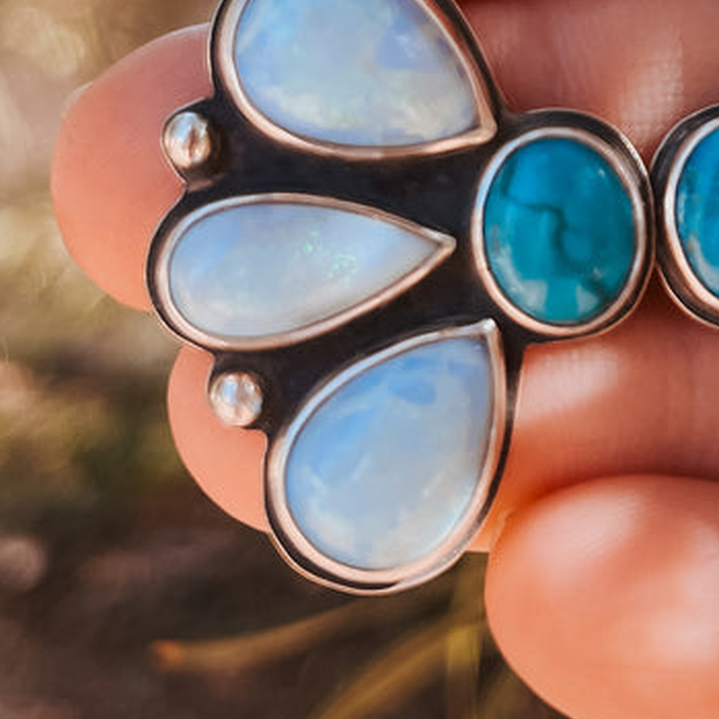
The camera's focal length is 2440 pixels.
[request] What's the actual width across the opal stone at pixel column 286, row 268?
[reply] 0.3 inches
[request] What's the actual width across the silver bezel setting at pixel column 286, row 329?
[reply] 0.3 inches
[request] Length of the opal stone at pixel column 286, row 268?
[reply] 0.7 inches
[request] How long is the silver bezel setting at pixel column 286, row 329 in reality?
[reply] 0.7 inches
